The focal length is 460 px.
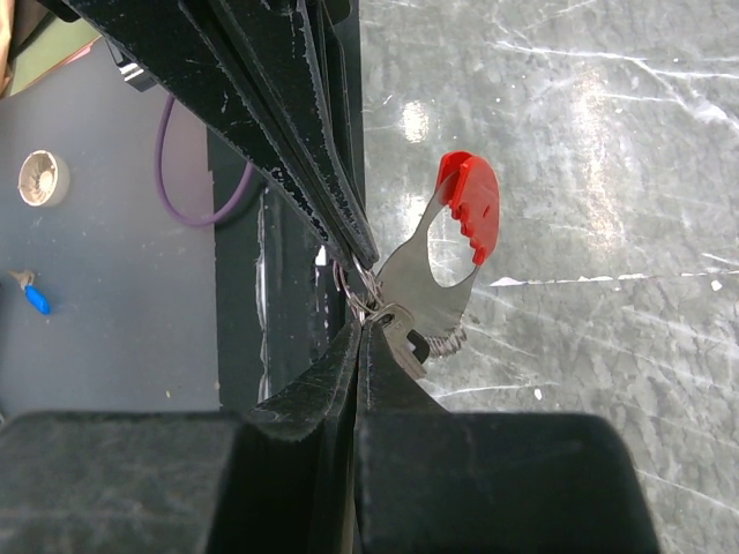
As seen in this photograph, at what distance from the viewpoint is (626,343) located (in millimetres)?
325

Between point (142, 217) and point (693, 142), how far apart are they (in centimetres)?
50.0

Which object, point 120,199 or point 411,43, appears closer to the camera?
point 411,43

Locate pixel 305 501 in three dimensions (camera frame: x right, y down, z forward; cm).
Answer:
(-0.9, 2.8, 5.6)

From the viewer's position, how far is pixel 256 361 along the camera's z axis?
419mm

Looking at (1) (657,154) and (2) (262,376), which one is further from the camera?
(2) (262,376)

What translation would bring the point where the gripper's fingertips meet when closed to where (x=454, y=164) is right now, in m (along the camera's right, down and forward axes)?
(0.036, -0.062, 0.031)

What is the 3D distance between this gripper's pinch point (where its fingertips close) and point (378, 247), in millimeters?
247

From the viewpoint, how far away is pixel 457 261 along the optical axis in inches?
14.50

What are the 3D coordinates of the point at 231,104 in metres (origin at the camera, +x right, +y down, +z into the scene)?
(-0.034, -0.040, 0.106)

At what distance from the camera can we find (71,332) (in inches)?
19.76

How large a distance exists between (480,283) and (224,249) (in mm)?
245

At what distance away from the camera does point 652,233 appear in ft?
1.062

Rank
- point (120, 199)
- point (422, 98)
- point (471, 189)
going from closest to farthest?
1. point (471, 189)
2. point (422, 98)
3. point (120, 199)

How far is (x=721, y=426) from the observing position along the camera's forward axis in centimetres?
30.3

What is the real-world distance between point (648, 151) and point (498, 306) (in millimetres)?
156

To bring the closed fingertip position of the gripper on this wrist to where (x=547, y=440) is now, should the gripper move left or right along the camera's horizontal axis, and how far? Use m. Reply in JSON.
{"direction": "right", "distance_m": 0.018}

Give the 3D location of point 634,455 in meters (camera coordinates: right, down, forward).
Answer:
(0.182, 0.128, 0.318)

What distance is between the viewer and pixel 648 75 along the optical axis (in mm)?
331

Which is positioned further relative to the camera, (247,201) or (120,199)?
(120,199)

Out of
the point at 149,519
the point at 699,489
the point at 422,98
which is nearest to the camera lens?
the point at 149,519

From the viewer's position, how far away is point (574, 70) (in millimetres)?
349

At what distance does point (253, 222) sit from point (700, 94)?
0.374 meters

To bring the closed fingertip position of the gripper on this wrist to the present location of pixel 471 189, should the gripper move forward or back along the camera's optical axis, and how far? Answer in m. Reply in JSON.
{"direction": "forward", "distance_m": 0.045}

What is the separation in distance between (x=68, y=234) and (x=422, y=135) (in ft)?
1.369

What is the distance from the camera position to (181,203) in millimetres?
462

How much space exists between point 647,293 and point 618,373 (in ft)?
0.199
